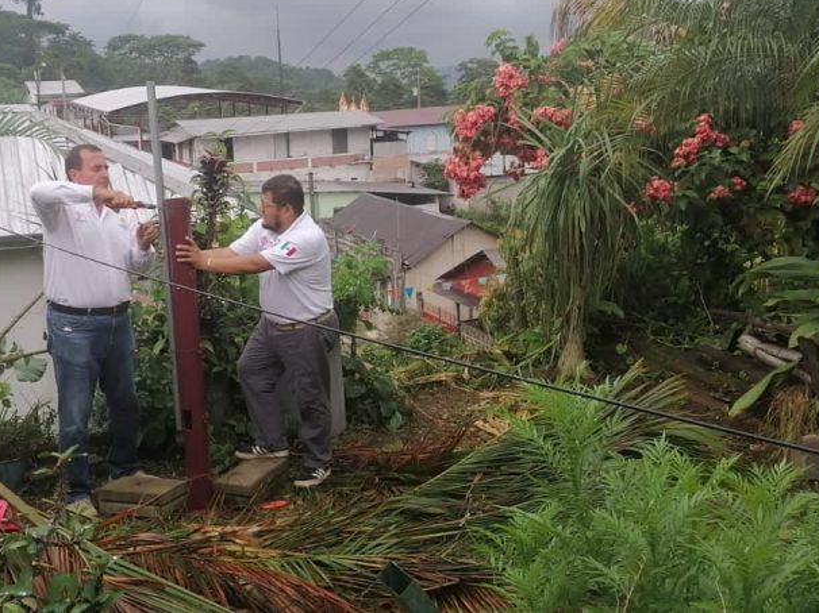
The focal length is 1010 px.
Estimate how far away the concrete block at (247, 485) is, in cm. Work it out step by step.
Edges: (214, 482), (286, 475)
Actual size ≈ 33.9 cm
Size in pixels = √((286 - 214)² + (482 - 475)²) = 72 px
Distance from the camera = focal length × actual size / size in pixels = 1010 × 33.9 / 72 = 475.5 cm
